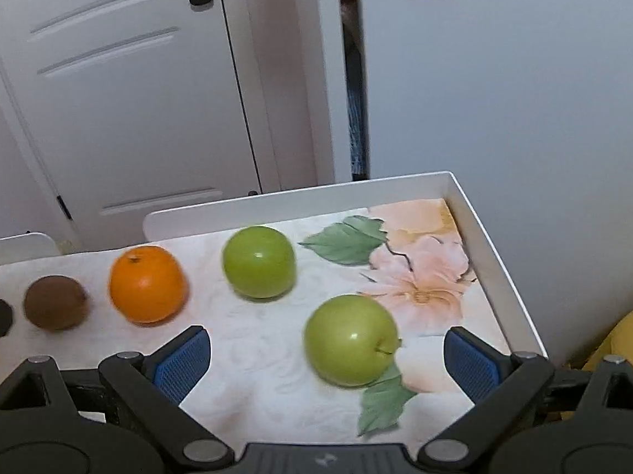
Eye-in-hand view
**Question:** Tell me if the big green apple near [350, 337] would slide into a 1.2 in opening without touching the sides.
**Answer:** no

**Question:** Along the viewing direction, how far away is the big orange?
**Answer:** approx. 10.5 in

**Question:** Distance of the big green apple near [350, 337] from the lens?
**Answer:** approx. 8.6 in

